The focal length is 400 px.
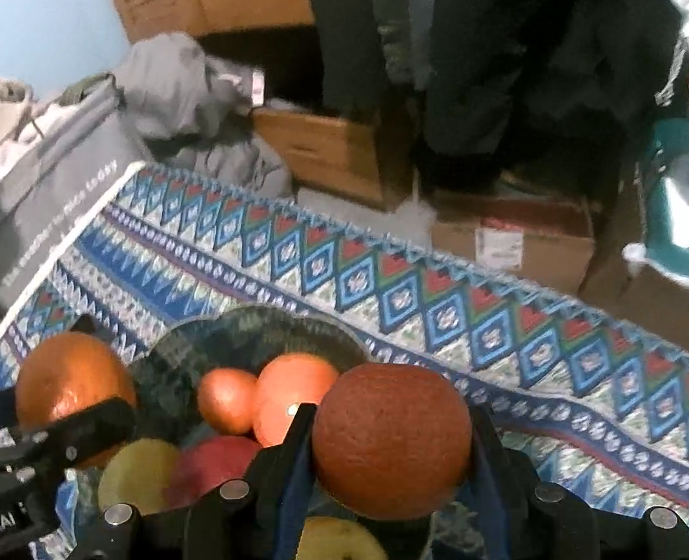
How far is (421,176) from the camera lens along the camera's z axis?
0.794m

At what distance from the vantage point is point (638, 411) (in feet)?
0.621

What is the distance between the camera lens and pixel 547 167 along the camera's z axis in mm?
688

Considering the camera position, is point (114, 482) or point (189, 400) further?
point (189, 400)

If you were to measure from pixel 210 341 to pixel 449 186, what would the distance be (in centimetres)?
54.9

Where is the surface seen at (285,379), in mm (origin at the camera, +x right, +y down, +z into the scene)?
(-33, 55, 216)

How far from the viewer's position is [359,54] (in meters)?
0.480

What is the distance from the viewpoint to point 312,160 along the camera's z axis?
0.850 metres

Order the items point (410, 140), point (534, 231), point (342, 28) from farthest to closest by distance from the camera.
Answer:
point (410, 140) → point (534, 231) → point (342, 28)

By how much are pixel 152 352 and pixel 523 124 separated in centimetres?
53.0

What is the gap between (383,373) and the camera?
98 mm

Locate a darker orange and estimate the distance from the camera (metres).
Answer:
[392,437], 0.087 metres

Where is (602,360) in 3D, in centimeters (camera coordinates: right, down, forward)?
(15.7, 4.7, 20.3)

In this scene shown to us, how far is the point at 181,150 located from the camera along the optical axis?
741 mm

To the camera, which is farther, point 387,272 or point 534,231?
point 534,231

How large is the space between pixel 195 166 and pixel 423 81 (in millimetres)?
511

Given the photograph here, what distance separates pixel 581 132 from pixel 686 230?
18.8 centimetres

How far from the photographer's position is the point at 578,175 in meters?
0.630
